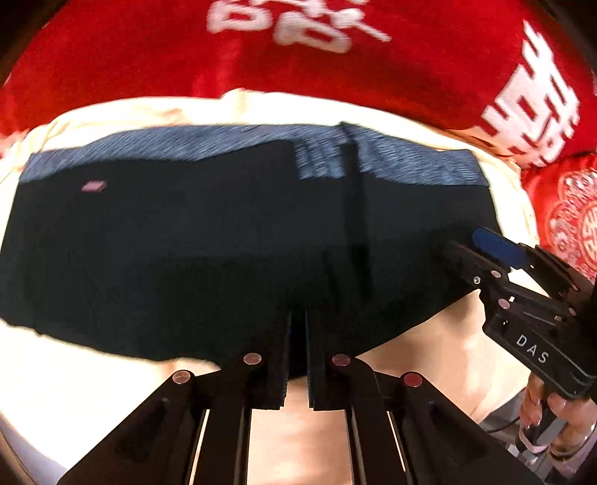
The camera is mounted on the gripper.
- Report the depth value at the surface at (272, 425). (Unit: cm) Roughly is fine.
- 14 cm
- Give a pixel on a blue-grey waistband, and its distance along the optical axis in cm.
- (224, 146), 18 cm
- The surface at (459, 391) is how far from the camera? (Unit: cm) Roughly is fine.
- 18 cm
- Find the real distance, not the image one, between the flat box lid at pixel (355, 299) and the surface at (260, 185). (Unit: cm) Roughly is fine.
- I don't see any flat box lid in this image.
